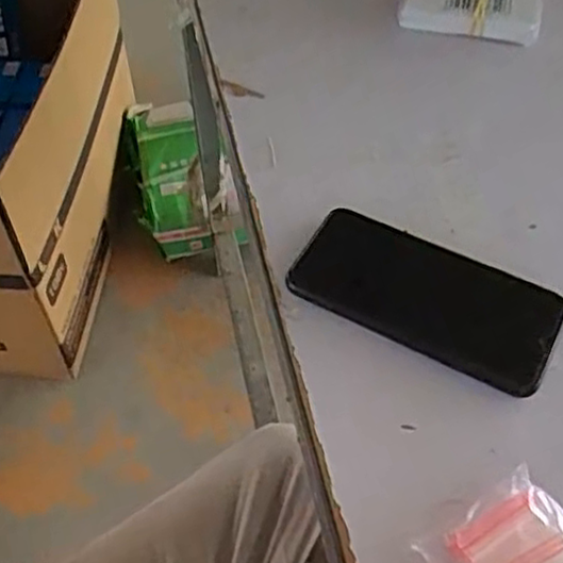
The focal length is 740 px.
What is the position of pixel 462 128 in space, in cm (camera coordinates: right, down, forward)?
(13.8, -11.9, 58.8)

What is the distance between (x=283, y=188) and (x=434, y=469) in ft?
0.734

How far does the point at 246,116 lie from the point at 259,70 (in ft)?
0.204

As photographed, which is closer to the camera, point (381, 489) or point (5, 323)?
point (381, 489)

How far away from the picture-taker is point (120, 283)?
1.467 metres

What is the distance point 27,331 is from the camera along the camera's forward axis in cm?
119.5

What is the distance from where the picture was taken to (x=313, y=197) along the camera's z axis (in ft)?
1.743

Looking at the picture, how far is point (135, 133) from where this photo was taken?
152.4 centimetres

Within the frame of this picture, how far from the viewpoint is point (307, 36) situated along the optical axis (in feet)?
2.190

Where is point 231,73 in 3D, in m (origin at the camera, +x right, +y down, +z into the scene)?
(-0.043, -0.179, 0.632)

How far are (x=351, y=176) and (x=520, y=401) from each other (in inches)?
7.77

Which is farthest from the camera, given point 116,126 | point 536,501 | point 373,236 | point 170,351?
point 116,126

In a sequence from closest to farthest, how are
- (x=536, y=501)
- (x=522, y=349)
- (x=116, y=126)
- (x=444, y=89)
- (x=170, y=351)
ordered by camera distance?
(x=536, y=501)
(x=522, y=349)
(x=444, y=89)
(x=170, y=351)
(x=116, y=126)

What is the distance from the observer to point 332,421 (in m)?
0.437

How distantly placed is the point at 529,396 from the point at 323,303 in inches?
5.06

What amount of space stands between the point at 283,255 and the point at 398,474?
0.522 feet

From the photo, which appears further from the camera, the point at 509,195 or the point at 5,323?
the point at 5,323

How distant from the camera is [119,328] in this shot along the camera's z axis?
140.6 centimetres

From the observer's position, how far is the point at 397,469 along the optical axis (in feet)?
1.376

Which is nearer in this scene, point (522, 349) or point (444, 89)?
point (522, 349)

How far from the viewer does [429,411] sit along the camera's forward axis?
43.9 cm

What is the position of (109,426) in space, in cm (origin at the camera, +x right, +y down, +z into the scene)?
(-29.7, 24.8, 126.9)

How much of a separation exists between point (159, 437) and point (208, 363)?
16.2 centimetres
